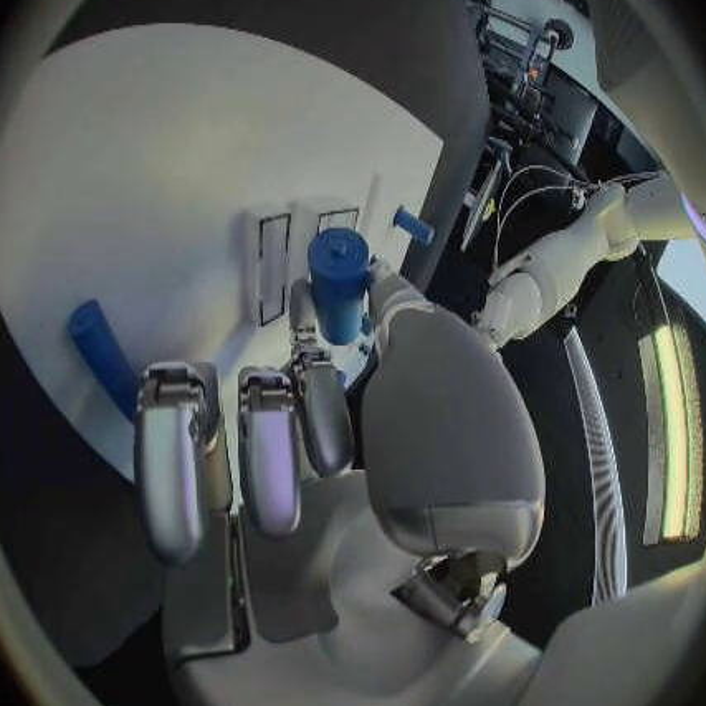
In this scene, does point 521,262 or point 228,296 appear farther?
point 521,262

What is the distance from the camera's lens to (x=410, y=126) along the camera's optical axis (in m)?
0.158

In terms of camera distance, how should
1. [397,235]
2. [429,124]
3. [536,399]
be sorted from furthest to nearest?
[536,399] > [397,235] > [429,124]

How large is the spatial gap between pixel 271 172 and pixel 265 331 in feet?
0.286

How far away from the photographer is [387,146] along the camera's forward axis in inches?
5.88

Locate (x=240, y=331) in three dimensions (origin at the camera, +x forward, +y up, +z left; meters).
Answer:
(0.130, 0.011, 0.072)

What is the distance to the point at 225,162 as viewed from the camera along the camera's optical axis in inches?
2.76

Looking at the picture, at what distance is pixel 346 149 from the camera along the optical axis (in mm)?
120

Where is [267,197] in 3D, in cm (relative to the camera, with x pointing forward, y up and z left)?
(9.7, 6.3, 4.4)

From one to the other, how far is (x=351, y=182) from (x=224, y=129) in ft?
0.323

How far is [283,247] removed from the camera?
0.108 metres

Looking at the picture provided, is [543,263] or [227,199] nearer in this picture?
[227,199]

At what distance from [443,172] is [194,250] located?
36.2 cm

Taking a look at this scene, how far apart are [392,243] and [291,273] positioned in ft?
0.564

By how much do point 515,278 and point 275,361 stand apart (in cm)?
37.5

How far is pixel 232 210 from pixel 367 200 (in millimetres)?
118

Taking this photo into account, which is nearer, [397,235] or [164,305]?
[164,305]

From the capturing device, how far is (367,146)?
0.437 ft

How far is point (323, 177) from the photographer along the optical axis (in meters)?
0.119

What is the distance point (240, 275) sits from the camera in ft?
0.358

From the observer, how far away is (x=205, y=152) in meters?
0.061

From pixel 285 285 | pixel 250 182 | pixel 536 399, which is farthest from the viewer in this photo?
pixel 536 399

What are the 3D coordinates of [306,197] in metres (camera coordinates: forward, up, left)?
(0.118, 0.074, 0.028)
